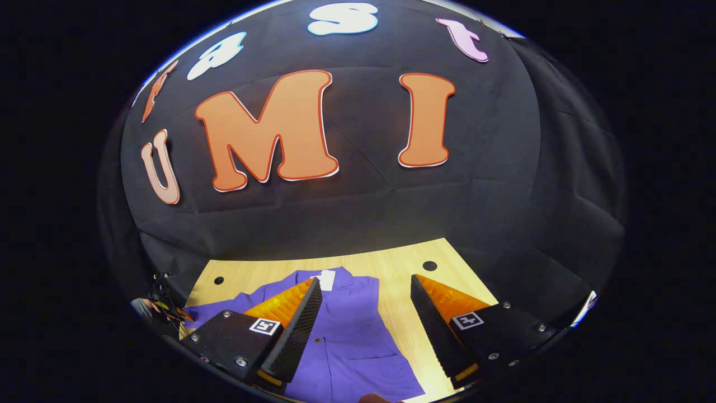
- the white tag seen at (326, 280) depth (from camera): 55.4 cm
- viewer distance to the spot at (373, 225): 58.7 cm
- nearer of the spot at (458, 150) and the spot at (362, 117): the spot at (362, 117)
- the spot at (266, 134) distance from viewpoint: 33.2 cm
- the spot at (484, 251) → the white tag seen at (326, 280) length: 75.5 cm
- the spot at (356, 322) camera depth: 38.0 cm
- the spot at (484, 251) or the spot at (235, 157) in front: the spot at (235, 157)
